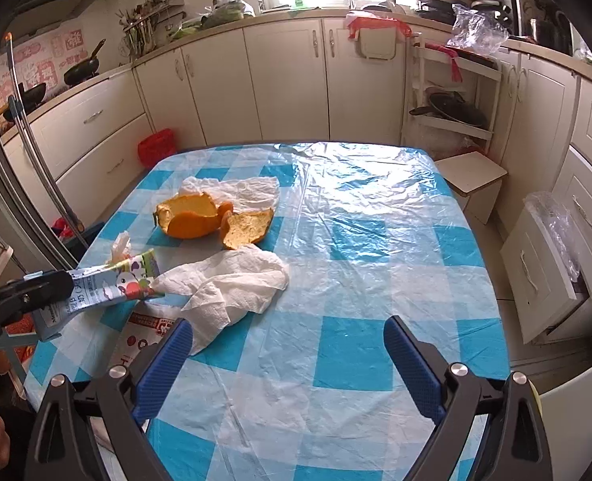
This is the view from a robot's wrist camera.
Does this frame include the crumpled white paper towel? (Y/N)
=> Y
